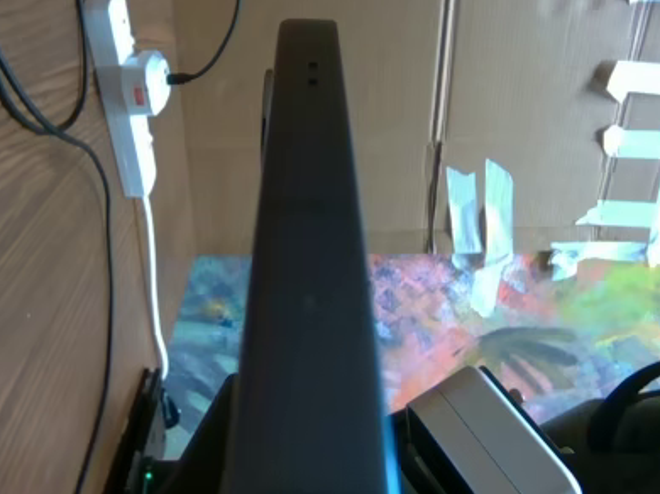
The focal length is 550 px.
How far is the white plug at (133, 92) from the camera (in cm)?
51.0
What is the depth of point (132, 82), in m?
0.502
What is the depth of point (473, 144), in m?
0.983
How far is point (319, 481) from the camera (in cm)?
5.4
